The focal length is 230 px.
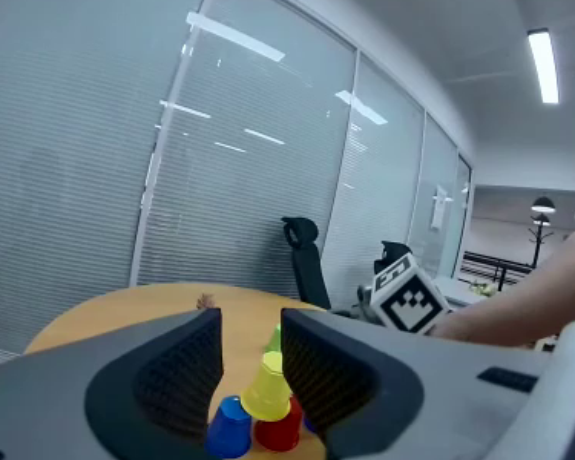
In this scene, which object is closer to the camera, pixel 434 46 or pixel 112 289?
pixel 112 289

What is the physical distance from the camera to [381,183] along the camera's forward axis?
1.720 m

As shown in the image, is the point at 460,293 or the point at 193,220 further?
the point at 460,293

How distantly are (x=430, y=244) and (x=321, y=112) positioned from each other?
6.717 feet

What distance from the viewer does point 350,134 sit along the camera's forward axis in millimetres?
1439

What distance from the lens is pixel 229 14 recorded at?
0.848m

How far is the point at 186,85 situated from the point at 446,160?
2.854 m

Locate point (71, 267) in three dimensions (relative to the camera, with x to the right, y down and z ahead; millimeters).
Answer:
(-906, 192, 738)

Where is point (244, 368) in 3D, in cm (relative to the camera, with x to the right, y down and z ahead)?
(-8.6, 30.8, 47.2)

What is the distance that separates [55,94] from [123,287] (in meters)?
0.894

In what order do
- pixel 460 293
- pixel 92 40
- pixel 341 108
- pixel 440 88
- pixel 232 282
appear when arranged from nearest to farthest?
pixel 92 40
pixel 232 282
pixel 341 108
pixel 460 293
pixel 440 88

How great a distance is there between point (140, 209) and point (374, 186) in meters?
1.538

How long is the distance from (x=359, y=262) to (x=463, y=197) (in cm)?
250.1

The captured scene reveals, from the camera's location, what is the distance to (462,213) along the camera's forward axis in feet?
10.097

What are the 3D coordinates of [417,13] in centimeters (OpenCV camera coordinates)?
(145.9, -216.0, 166.8)

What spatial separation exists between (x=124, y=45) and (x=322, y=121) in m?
1.121

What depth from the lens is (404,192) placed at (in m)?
1.949

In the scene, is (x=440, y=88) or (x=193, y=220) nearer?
(x=193, y=220)

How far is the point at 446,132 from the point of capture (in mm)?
2349

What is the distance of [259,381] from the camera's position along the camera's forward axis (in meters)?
0.284

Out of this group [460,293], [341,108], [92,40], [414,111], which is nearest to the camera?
[92,40]

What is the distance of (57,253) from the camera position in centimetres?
69.4

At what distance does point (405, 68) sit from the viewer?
175.1cm
